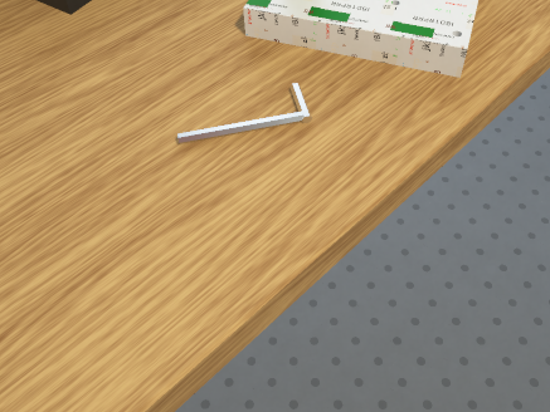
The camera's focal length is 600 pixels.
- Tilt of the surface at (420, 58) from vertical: 0°
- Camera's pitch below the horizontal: 53°
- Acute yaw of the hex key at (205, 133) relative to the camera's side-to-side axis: 13°
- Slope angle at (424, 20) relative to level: 0°
